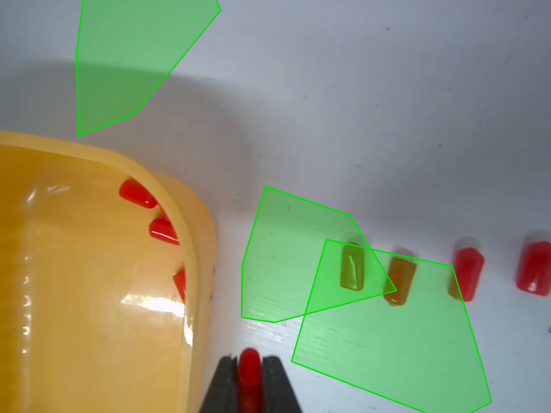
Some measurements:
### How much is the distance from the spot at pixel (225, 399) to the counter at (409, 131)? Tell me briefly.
Straight line: 14.5 cm.

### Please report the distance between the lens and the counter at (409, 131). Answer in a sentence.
The depth is 16.0 cm.

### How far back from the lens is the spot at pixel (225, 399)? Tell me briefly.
Estimated at 7.3 cm.

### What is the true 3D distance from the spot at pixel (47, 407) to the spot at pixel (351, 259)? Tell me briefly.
Around 24.5 cm, point to point.

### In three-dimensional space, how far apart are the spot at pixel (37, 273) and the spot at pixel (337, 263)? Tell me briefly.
Around 20.5 cm, point to point.

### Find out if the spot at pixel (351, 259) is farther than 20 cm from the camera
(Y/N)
N

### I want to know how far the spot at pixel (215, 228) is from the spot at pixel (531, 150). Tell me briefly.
Around 16.6 cm.

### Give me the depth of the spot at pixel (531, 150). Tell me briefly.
Somewhere near 15.7 cm.

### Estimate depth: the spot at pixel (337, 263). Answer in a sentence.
The camera is 17.0 cm from the spot at pixel (337, 263).

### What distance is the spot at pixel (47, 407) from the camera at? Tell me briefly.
Close to 19.7 cm.

